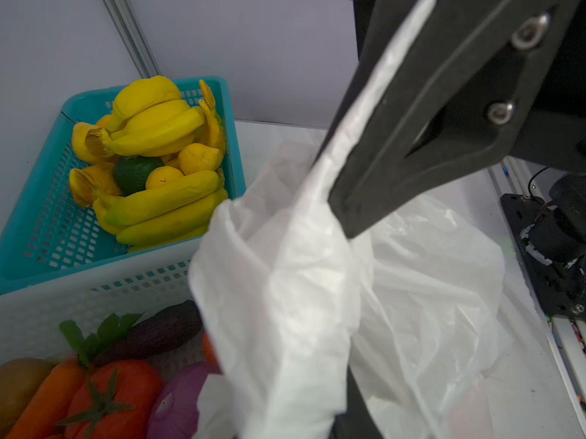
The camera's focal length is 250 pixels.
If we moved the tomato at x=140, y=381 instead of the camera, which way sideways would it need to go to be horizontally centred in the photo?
right
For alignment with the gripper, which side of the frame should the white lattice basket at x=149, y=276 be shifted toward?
right
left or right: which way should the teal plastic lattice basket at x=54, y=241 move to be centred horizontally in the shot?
right
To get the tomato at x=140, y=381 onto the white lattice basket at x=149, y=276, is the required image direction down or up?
up
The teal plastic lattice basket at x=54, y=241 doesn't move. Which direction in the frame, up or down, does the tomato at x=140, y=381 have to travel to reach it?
up
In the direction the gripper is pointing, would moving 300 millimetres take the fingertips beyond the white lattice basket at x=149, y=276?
yes
